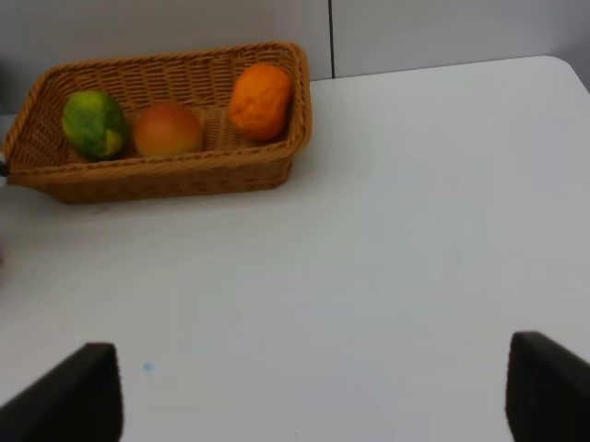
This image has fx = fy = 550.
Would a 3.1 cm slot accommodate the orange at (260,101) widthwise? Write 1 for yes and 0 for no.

0

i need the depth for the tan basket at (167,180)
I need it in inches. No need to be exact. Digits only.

20

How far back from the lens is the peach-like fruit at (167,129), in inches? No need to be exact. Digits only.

21

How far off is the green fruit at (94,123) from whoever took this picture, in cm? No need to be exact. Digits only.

53

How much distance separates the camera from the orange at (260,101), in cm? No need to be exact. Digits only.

53

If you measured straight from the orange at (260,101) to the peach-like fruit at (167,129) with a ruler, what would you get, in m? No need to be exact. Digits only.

0.09

